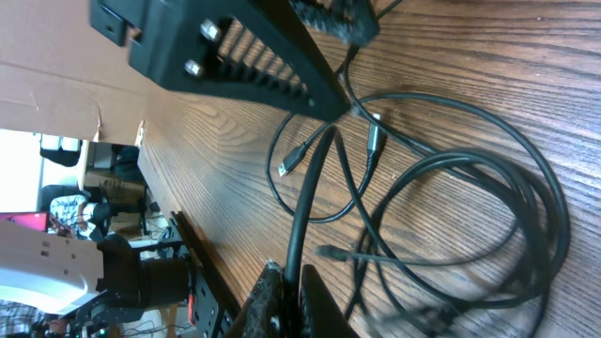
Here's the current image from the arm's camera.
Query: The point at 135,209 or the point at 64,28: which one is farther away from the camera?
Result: the point at 135,209
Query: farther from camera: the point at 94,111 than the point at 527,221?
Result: yes
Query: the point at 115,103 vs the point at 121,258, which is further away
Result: the point at 115,103
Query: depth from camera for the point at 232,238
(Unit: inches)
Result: roughly 16.2 inches
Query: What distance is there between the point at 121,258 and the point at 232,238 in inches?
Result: roughly 5.2 inches
